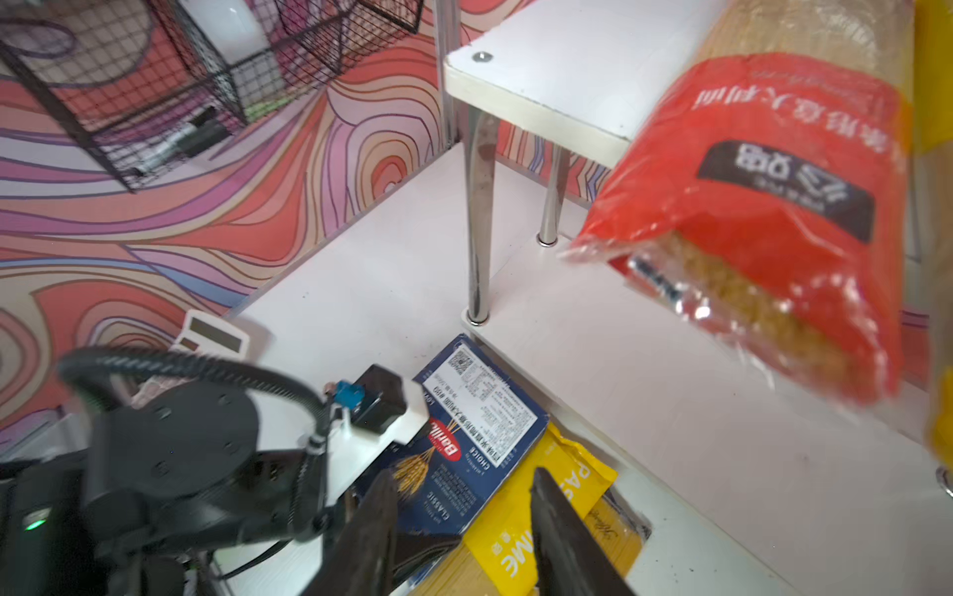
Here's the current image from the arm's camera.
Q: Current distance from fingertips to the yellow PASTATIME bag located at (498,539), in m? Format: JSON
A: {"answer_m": 0.301}
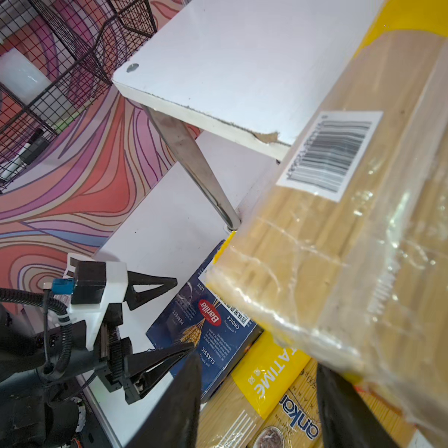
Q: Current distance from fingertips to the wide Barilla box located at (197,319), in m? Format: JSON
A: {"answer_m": 0.334}
